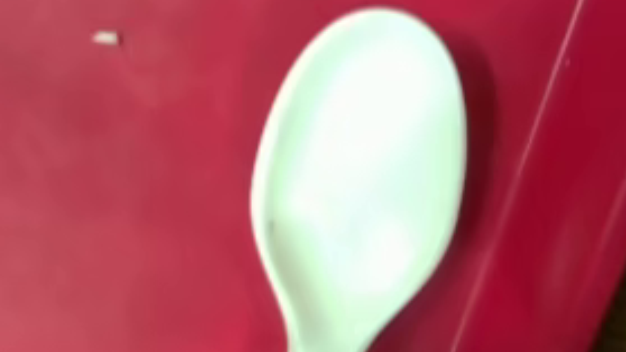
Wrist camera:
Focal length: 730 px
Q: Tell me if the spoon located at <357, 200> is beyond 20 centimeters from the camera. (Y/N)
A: N
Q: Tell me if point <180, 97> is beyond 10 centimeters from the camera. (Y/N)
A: Y
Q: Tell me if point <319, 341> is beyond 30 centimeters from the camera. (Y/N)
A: N
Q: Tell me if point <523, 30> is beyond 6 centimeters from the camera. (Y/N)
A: Y
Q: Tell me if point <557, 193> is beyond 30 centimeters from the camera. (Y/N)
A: N
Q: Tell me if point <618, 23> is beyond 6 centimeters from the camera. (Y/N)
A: Y
